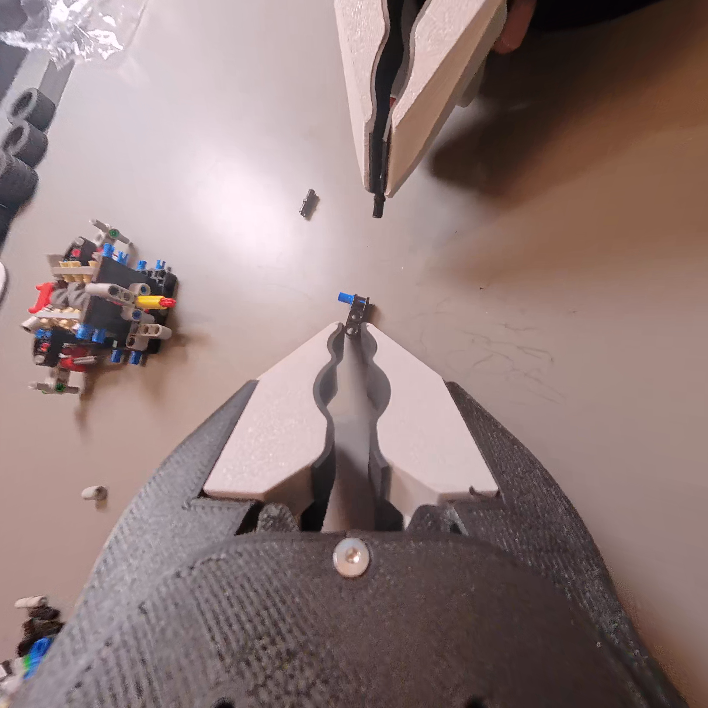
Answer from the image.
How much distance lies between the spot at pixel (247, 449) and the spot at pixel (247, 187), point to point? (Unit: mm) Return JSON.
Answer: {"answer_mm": 195}
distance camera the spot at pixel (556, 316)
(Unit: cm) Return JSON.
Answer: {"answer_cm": 13.3}
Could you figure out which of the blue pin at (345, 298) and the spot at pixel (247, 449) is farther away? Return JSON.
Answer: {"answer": "blue pin at (345, 298)"}
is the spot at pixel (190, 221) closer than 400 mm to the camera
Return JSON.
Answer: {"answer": true}
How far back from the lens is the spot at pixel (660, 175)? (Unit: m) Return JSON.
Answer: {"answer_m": 0.134}
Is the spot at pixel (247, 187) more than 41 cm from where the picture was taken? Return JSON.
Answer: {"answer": false}
